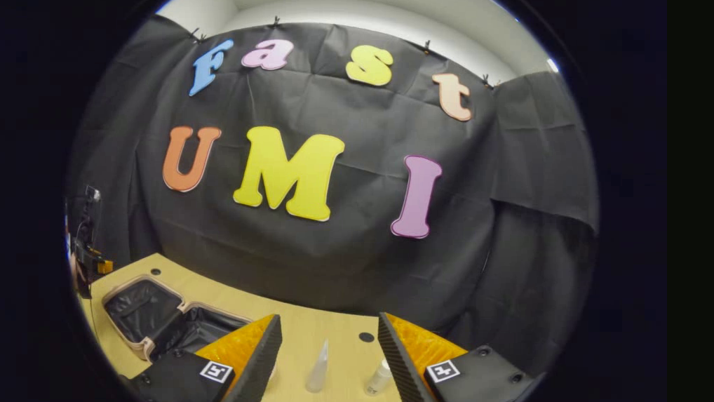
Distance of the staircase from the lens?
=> No staircase in view
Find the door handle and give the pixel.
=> Can't see any door handle
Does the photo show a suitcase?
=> Yes
